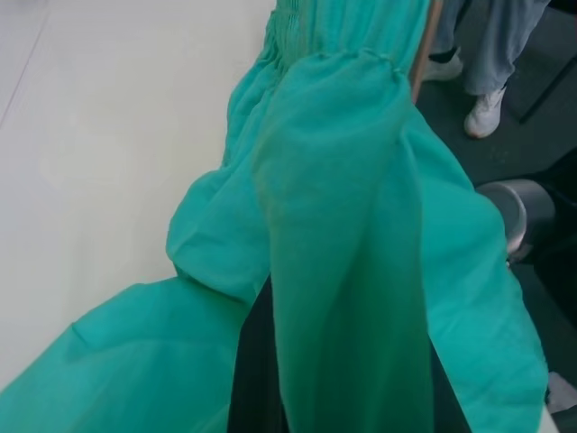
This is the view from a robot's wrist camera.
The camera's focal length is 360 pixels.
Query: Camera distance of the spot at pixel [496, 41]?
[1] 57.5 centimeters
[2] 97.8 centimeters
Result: [2]
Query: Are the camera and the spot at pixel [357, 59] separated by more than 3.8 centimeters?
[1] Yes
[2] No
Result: [1]
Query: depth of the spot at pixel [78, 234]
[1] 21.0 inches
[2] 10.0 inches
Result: [2]
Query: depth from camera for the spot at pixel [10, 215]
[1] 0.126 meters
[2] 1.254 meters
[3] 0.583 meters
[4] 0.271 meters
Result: [4]
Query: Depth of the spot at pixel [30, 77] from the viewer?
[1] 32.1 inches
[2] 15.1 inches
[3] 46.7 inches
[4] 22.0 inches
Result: [2]
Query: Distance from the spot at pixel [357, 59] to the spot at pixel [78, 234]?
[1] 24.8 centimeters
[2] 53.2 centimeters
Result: [1]
